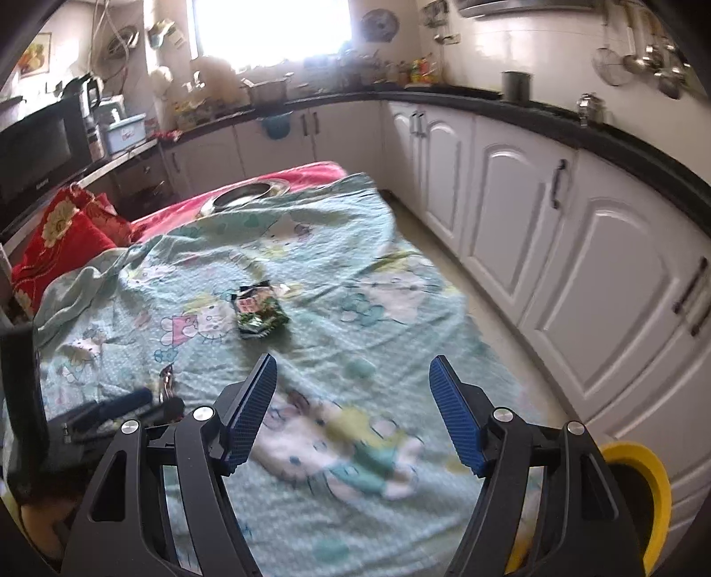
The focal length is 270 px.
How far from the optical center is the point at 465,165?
2.675 feet

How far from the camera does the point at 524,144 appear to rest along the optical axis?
1.726 ft

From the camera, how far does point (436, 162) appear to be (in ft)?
3.286

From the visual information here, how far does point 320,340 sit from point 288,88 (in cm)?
181.3

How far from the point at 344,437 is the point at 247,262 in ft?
0.855

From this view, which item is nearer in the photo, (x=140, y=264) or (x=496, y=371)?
(x=496, y=371)

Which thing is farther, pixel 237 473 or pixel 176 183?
pixel 176 183

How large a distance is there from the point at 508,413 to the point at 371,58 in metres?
2.162

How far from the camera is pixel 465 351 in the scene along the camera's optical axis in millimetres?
220

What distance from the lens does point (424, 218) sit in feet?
4.231

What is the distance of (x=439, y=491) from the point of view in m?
0.138

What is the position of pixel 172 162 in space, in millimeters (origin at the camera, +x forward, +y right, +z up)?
(1160, -1021, 728)

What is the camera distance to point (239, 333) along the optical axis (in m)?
0.257

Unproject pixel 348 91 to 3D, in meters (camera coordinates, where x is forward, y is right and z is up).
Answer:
(1.523, -0.033, 1.390)

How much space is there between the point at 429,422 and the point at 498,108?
776mm

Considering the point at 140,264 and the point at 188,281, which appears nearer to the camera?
the point at 188,281

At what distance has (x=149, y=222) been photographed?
0.536 m

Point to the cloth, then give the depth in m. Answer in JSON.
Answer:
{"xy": [355, 275], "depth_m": 0.303}
